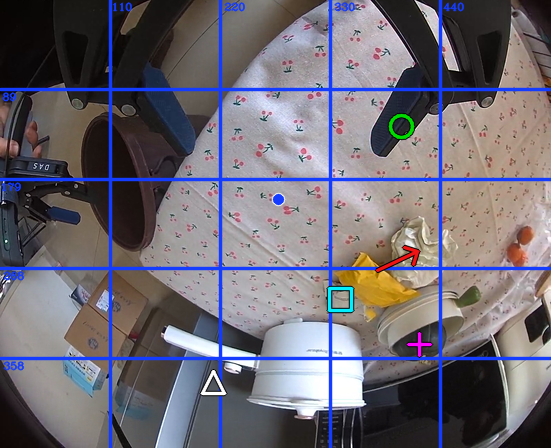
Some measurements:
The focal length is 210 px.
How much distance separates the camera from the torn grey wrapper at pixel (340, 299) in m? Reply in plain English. The camera is 0.297 metres from the torn grey wrapper at pixel (340, 299).
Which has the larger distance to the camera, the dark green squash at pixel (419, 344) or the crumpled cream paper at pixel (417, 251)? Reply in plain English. The dark green squash.
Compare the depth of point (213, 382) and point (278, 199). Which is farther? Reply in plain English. Point (213, 382) lies farther out.
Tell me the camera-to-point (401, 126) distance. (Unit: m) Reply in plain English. It's roughly 0.076 metres from the lens.
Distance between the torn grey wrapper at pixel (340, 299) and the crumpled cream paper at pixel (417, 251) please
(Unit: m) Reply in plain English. Somewhere around 0.144 metres.
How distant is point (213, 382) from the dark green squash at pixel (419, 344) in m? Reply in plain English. About 0.479 metres apart.
